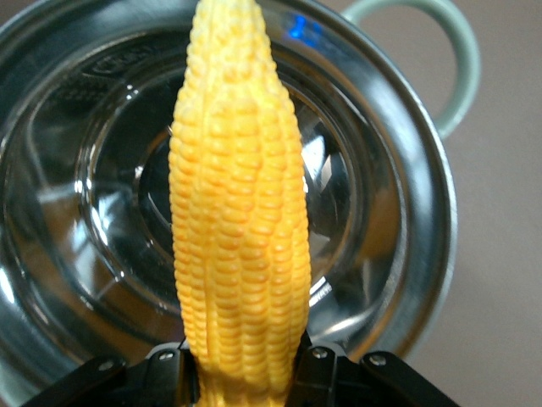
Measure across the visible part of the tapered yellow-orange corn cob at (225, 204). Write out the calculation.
Physical size ≈ 4.2 cm
Endpoints: (170, 208), (305, 199)
Size in the image = √((305 - 170)² + (208 - 199)²) = 135 px
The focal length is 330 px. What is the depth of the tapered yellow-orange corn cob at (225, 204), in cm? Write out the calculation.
Depth = focal length · physical size / size in the image = 330 · 4.2 / 135 = 10.3 cm
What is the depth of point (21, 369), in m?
0.165
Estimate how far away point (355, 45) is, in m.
0.127
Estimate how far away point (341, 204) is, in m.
0.218
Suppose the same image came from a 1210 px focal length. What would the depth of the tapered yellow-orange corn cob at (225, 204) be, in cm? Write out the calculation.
Depth = focal length · physical size / size in the image = 1210 · 4.2 / 135 = 37.6 cm
